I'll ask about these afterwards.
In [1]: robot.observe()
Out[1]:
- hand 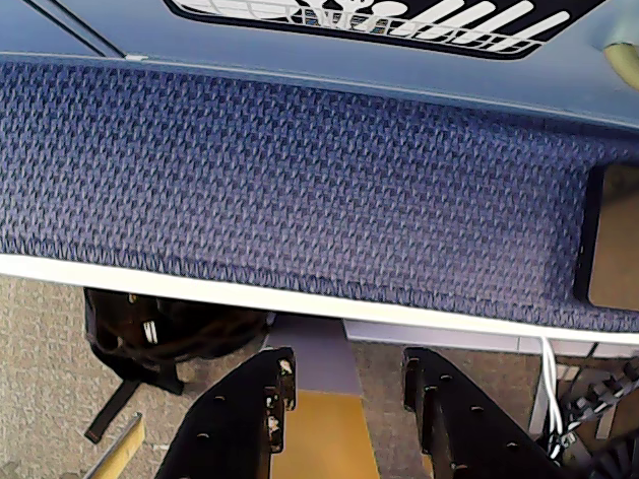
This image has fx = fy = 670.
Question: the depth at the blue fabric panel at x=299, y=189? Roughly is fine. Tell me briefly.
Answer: Approximately 24 cm.

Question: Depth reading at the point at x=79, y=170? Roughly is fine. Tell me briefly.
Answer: Close to 24 cm.

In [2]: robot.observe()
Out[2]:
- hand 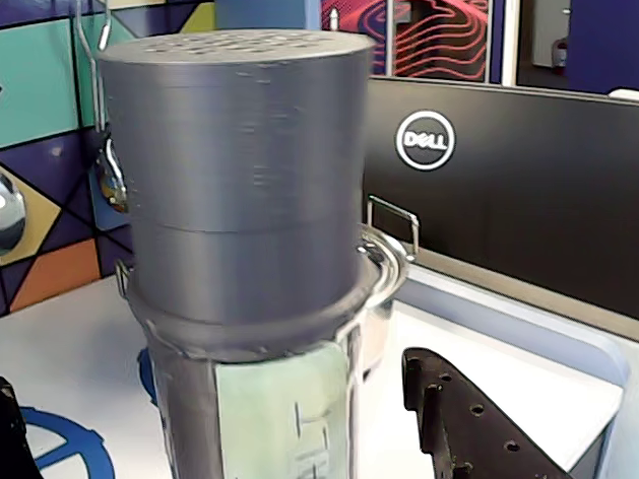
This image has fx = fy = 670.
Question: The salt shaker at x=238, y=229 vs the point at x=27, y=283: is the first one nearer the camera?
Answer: Yes

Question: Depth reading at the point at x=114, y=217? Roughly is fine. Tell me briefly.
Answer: It's about 31 cm away.

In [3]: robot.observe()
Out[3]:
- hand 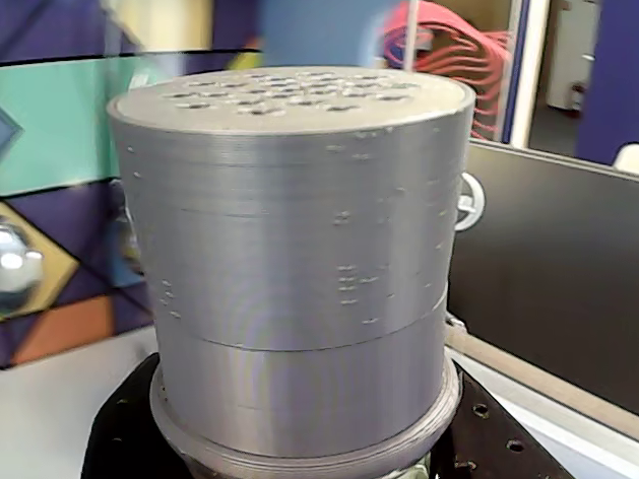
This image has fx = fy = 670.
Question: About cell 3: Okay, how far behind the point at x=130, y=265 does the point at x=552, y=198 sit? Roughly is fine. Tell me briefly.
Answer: Estimated 22 cm.

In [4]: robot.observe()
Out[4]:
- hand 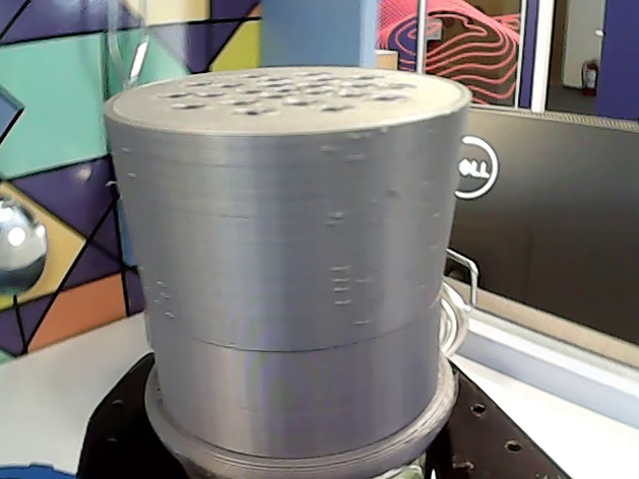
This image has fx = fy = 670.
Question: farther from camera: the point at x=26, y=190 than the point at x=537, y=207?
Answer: No

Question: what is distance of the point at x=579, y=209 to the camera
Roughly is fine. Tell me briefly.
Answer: 49 cm or so.

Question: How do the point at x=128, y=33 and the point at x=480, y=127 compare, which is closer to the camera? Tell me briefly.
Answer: The point at x=128, y=33, it seems.

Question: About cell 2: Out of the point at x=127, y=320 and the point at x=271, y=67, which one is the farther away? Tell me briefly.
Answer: The point at x=127, y=320, it's more distant.

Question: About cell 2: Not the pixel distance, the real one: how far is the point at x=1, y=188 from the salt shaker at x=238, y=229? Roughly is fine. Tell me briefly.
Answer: Around 19 cm.

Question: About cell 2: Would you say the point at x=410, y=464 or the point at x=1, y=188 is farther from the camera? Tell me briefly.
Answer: Farther: the point at x=1, y=188

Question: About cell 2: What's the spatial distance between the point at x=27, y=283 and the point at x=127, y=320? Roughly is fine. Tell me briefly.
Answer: The distance is about 5 cm.

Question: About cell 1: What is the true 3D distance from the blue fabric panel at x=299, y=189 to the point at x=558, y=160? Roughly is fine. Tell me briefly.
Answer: Looks like 9 cm.

